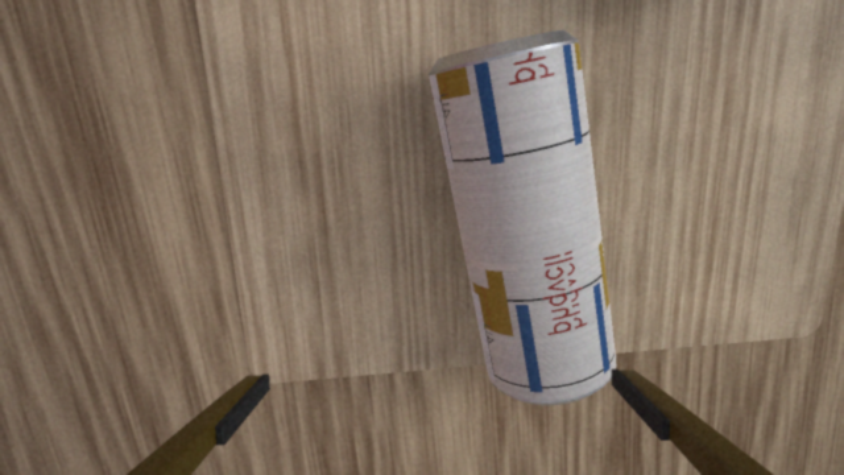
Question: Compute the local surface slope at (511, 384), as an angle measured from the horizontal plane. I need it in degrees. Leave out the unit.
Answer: 51

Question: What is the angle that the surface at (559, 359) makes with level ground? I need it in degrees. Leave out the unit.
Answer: 6

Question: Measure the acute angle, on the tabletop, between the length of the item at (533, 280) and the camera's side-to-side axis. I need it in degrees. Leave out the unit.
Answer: 78

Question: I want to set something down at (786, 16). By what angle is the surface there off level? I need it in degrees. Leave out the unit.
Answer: 0

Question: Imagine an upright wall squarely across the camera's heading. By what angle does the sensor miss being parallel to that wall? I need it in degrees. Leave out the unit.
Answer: 74

